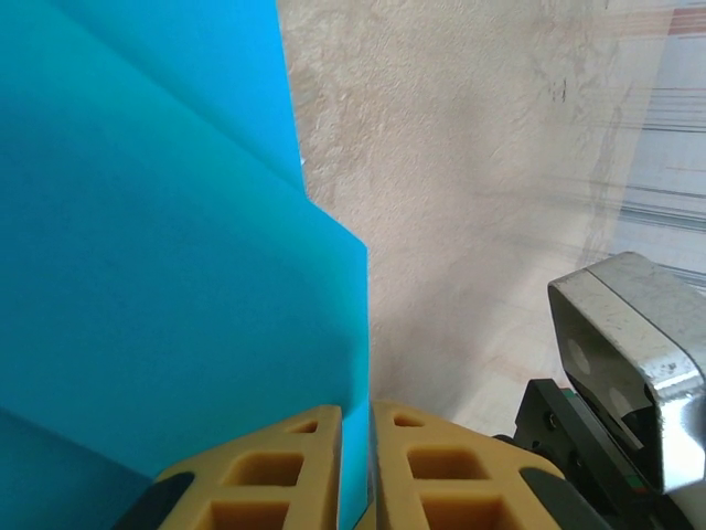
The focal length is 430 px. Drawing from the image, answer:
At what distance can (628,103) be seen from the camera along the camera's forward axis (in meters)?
0.374

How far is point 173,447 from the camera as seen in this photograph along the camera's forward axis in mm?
68

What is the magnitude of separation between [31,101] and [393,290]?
96 mm

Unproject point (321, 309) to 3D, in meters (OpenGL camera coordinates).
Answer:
(-0.006, -0.010, -0.090)

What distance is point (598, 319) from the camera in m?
0.096

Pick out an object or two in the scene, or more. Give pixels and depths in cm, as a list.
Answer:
- paper (166,276): 6.1 cm

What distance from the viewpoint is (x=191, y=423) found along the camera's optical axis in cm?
7.0

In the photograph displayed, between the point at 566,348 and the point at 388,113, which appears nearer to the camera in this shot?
the point at 388,113

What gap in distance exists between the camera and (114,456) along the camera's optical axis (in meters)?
0.062

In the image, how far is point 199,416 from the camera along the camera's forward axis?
71 mm

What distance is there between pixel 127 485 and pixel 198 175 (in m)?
0.048

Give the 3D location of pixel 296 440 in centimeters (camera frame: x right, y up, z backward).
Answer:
(-0.9, -3.0, -7.3)

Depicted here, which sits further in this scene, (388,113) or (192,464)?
(388,113)

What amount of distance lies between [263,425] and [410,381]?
80 mm

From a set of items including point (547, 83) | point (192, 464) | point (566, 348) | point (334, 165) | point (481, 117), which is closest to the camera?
point (192, 464)

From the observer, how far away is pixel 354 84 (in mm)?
90

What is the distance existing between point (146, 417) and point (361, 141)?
0.224ft

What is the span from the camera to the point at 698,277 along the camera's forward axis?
525 mm
